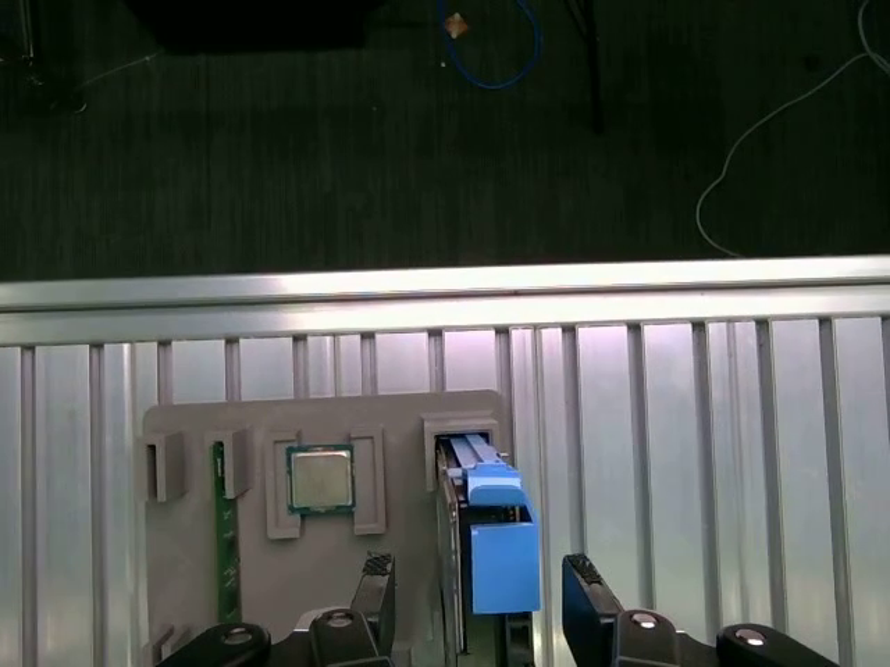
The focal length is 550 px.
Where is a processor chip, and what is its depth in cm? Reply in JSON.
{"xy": [320, 468], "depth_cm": 29.9}
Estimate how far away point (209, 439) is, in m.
0.286
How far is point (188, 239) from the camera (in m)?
1.126
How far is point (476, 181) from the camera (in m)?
1.151
